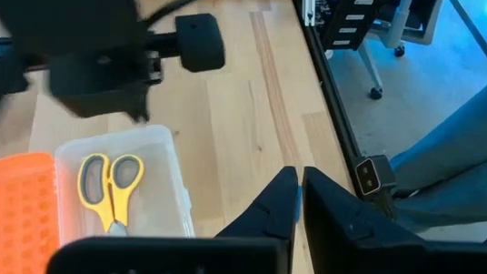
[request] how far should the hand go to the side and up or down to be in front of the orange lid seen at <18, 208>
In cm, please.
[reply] 30.3 cm to the left, then 14.2 cm down
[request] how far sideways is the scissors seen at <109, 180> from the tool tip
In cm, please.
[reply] 21.3 cm to the left
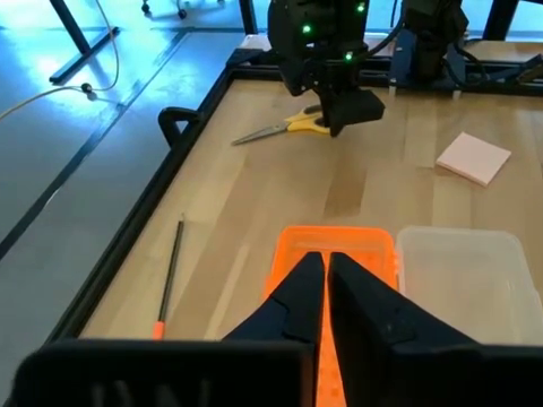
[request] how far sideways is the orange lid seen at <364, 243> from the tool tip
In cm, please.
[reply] 7.6 cm to the right
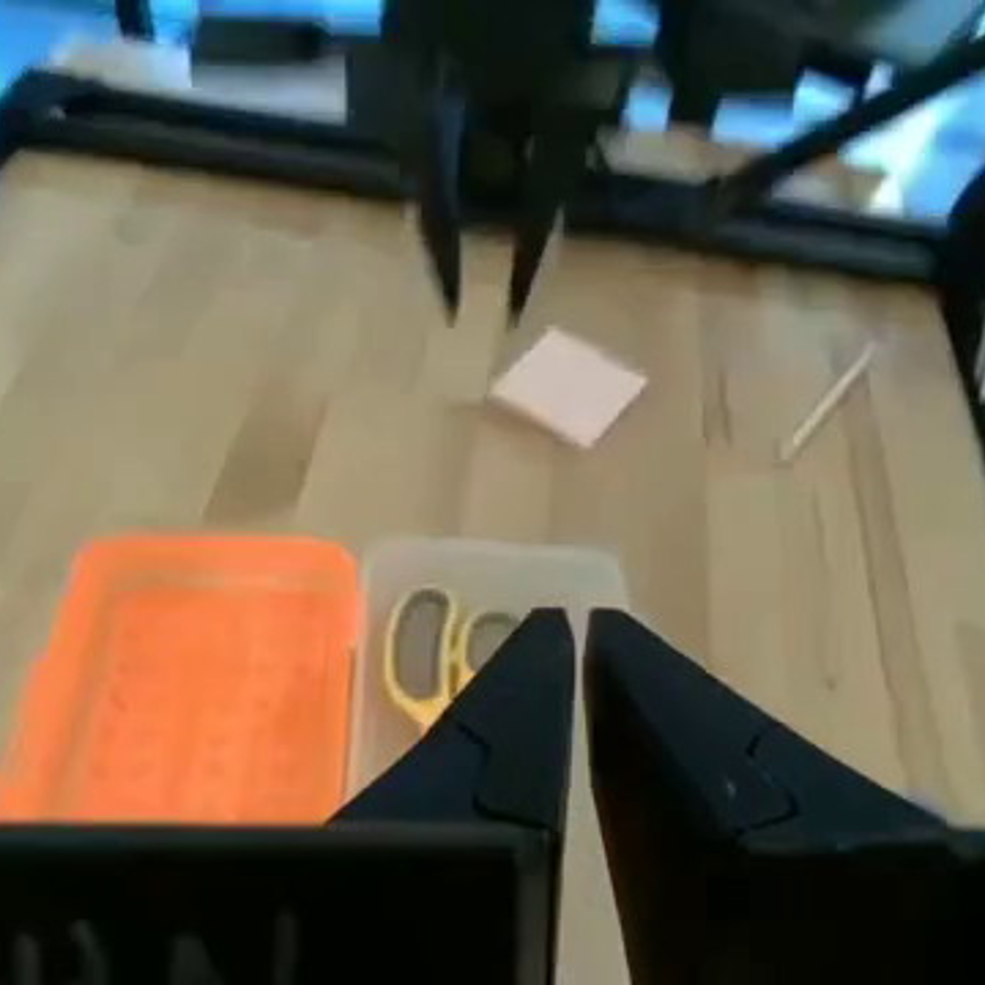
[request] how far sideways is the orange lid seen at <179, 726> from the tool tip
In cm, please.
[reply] 15.5 cm to the left
